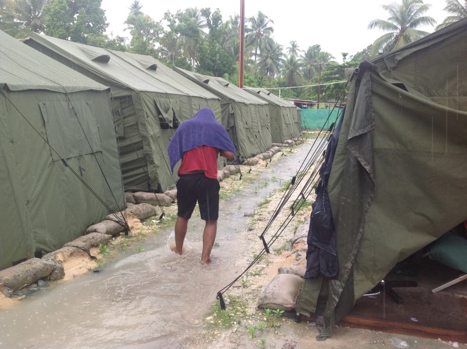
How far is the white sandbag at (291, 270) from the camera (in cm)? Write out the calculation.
Opposite edges: (278, 268), (305, 272)
Real size ≈ 28.4 cm
Size in pixels = √((305 - 278)² + (272 - 268)²) = 27 px
Focal length ≈ 400 px
Distance from the camera = focal length · real size / size in pixels = 400 · 28.4 / 27 = 420.7 cm
